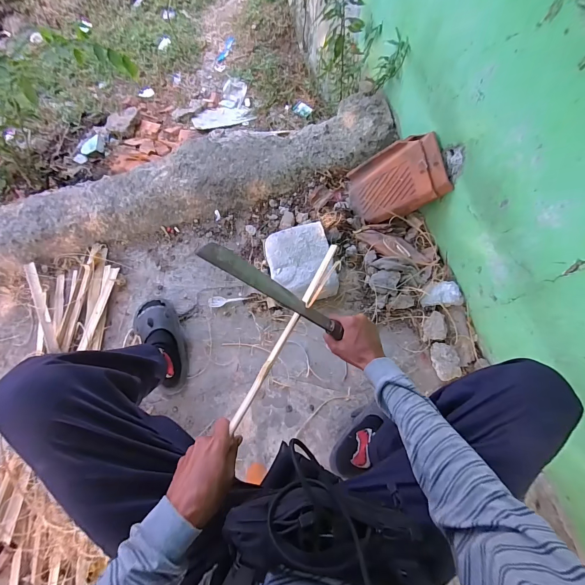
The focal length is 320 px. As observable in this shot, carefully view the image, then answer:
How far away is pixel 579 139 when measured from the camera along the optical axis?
0.553m

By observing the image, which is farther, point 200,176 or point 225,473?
point 200,176

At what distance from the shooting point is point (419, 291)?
0.988 m

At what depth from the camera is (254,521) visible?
1.178 ft

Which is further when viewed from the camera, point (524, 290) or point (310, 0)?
point (310, 0)

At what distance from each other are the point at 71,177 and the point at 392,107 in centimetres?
166.2

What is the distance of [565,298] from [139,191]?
1228 mm

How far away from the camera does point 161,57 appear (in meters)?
2.218

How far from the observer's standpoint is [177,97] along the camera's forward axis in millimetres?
2050

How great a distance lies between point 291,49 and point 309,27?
388 millimetres

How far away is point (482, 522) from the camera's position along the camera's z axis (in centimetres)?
35.9

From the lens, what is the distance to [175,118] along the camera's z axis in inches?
74.17

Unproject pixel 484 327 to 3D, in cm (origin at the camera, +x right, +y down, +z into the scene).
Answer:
(55.1, 9.9, 90.5)

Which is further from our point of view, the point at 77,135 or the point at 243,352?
the point at 77,135

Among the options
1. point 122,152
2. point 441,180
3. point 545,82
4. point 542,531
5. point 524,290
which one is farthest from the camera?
point 122,152

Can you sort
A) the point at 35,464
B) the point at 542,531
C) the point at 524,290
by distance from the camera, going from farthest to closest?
the point at 524,290, the point at 35,464, the point at 542,531

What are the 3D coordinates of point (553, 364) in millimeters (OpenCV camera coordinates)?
(580, 160, 703)

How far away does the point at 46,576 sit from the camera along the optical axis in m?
0.744

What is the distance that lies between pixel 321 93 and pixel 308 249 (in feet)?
4.365

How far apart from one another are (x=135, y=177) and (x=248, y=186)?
0.395 m

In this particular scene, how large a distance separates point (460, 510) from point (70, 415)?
0.517m

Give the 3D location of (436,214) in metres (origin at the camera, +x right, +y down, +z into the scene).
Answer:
(0.460, -0.249, 1.012)

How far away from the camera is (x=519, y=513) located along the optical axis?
0.355 m
